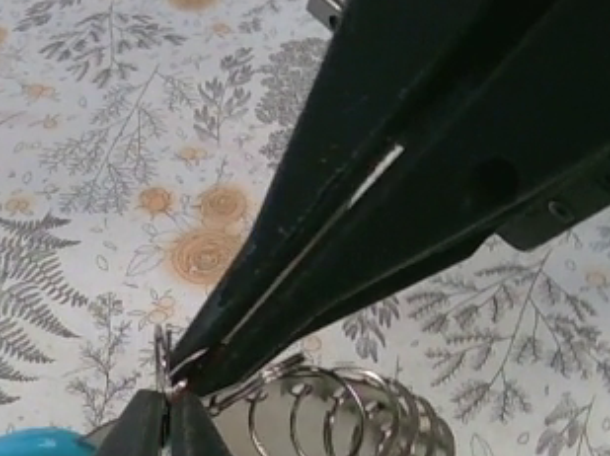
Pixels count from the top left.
point (x=332, y=4) depth (cm) = 18
camera-to-point (x=295, y=306) distance (cm) = 14
3D dist point (x=251, y=143) to point (x=332, y=4) (cm) = 30
camera-to-point (x=229, y=381) distance (cm) = 15
point (x=470, y=143) distance to camera (cm) = 12
